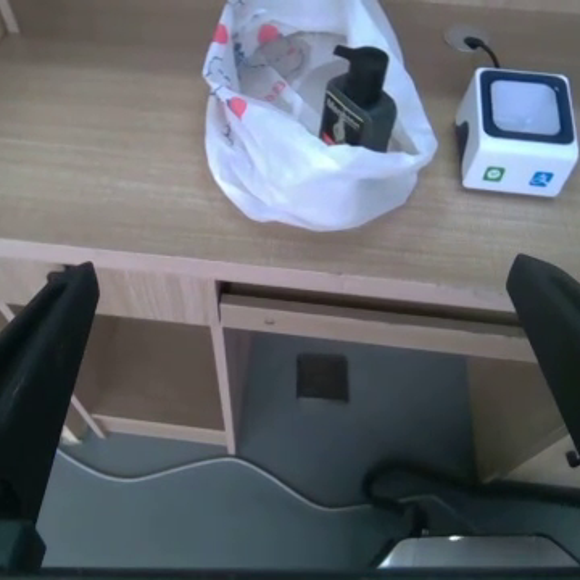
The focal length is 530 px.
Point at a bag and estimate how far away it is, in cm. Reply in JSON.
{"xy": [306, 184], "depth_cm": 43.1}
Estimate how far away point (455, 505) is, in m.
1.048
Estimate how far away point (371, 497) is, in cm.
104.5
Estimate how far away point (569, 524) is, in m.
1.030
